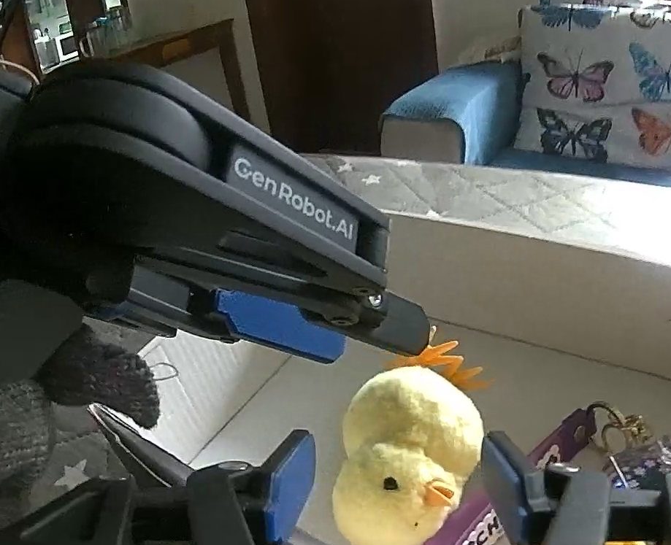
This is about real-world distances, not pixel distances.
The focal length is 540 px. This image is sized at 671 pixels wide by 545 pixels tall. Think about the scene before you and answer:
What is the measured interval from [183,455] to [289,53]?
2.340 metres

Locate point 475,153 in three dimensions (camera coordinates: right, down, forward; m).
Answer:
(0.324, -0.283, 1.226)

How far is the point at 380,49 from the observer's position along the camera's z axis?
2.098 metres

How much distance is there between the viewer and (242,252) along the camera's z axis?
112 mm

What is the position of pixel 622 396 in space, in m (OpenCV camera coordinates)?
(0.140, 0.060, 0.235)

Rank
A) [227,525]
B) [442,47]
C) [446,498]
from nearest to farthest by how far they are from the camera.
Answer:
[227,525] < [446,498] < [442,47]

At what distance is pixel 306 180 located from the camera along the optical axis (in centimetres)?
10.6

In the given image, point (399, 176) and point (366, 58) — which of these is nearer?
point (399, 176)

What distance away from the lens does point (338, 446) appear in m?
0.246

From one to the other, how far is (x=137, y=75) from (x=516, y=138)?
1.449m

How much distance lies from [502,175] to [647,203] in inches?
5.53

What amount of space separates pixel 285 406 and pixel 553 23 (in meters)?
1.435

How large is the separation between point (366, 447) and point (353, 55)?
2234mm

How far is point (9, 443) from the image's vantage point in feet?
0.313

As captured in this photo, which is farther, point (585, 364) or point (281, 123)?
point (281, 123)

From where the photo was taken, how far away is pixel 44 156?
8.1 centimetres

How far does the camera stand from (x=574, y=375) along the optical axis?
0.254 metres

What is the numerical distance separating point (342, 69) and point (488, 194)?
196.4 centimetres

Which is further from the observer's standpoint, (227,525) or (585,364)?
(585,364)

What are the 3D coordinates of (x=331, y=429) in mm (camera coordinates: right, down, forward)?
(-3, 76, 257)

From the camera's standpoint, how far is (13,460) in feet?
0.312

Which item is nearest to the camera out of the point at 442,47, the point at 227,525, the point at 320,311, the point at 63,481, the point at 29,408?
the point at 227,525

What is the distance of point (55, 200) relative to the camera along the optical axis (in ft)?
0.305
